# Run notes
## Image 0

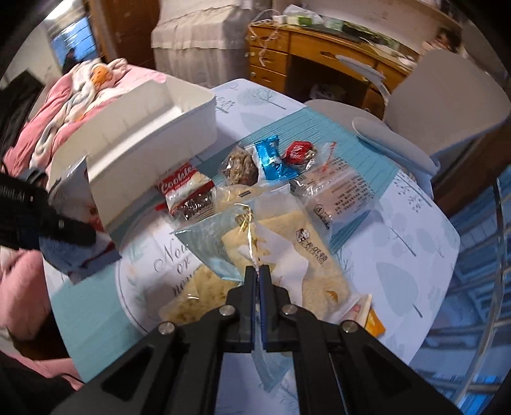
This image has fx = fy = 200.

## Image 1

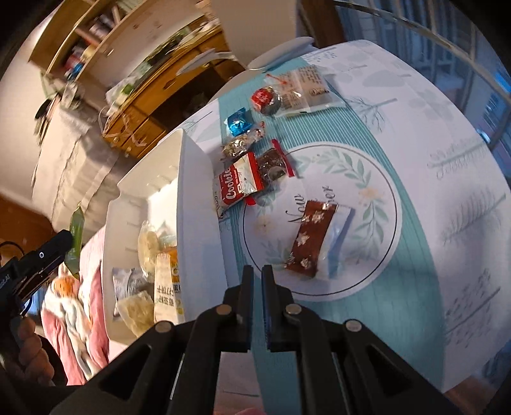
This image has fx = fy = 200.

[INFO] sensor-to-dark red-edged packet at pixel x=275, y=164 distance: 24.6 cm
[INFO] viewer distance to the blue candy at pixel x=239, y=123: 29.9 cm
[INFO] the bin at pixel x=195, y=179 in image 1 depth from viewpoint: 25.4 cm
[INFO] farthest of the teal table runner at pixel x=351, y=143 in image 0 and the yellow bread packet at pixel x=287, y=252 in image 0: the teal table runner
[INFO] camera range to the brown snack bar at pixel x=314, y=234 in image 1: 20.0 cm
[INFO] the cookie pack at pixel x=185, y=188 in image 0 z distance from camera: 24.3 cm
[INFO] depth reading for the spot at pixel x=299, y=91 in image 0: 112.7 cm
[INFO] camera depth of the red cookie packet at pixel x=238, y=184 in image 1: 25.9 cm
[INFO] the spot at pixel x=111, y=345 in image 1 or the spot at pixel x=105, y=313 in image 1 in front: the spot at pixel x=105, y=313 in image 1
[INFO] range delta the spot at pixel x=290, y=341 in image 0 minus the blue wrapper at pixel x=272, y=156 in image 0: -17.0 cm
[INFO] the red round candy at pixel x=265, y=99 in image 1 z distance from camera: 27.7 cm
